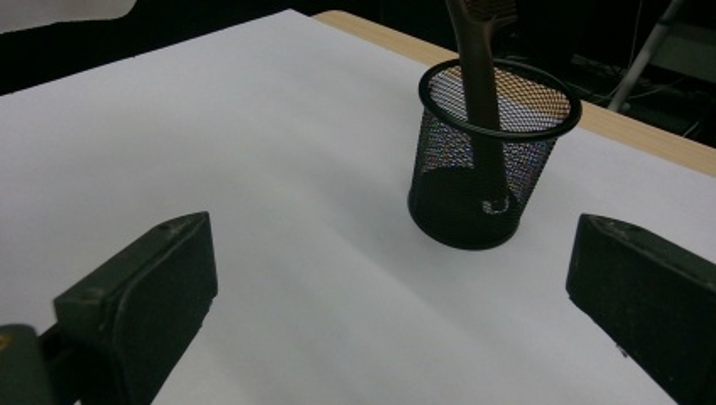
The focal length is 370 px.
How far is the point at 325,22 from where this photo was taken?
0.565m

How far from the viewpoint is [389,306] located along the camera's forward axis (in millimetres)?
222

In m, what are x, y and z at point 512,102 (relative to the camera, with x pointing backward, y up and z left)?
(-0.242, 0.066, -0.102)

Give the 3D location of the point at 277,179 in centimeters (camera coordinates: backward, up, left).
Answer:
(-30.0, 1.8, 6.5)

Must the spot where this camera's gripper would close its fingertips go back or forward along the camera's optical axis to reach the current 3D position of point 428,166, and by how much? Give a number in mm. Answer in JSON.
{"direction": "forward", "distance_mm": 117}

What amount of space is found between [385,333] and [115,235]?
0.199 meters

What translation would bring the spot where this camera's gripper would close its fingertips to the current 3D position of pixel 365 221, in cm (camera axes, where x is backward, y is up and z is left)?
(-15.7, -0.8, 0.3)

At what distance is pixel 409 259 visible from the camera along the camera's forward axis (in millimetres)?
247

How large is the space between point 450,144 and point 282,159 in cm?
16.3

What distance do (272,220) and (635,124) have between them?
0.402 m

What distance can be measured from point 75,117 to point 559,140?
465 millimetres

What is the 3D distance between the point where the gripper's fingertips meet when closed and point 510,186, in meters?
0.133

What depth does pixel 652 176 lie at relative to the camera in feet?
1.004

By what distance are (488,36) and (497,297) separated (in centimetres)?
15.4

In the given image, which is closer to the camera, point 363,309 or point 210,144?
point 363,309

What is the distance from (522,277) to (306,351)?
144 mm

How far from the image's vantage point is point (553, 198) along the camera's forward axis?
0.288 metres

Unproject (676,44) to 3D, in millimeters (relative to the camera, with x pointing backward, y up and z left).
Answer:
(-1233, 531, -1077)

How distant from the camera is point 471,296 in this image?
0.228 meters

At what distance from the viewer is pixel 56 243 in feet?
0.824

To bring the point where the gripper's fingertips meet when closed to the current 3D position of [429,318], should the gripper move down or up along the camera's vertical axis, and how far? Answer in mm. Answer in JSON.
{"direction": "down", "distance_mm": 63}

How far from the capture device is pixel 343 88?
40.2 cm

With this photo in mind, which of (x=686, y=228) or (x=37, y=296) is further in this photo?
(x=686, y=228)

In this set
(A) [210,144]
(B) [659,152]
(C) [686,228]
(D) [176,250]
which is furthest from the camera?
(B) [659,152]

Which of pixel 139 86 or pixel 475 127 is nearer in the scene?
pixel 475 127

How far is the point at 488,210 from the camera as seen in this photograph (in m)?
0.229

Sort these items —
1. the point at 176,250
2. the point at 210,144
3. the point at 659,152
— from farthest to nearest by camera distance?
1. the point at 659,152
2. the point at 210,144
3. the point at 176,250
